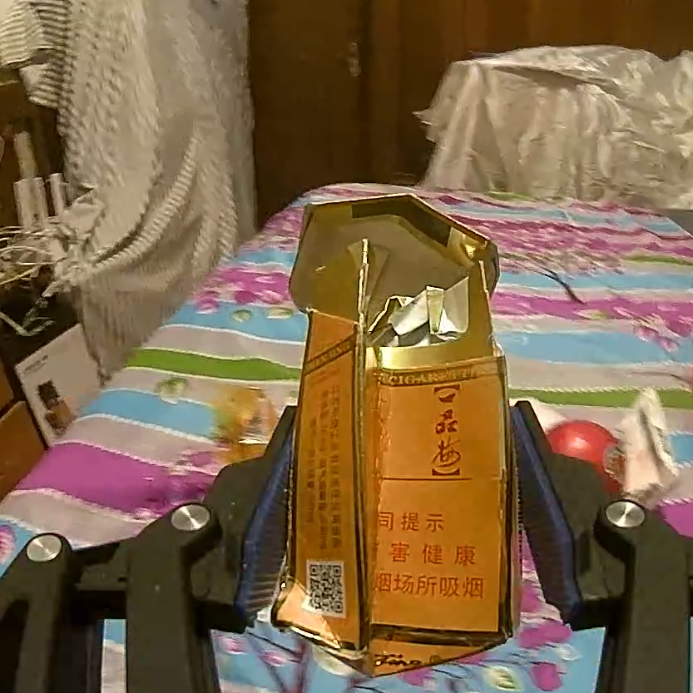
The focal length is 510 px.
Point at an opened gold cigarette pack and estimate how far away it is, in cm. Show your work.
Position in the image: (405, 455)
Opposite edges: (294, 434), (511, 434)
Size in pixels = 511 - 294 = 217 px
Physical size: about 4.5 cm
Distance = focal length * physical size / size in pixels = 510 * 4.5 / 217 = 10.6 cm
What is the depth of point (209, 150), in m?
1.65
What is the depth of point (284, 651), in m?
0.24
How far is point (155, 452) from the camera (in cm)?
38.5
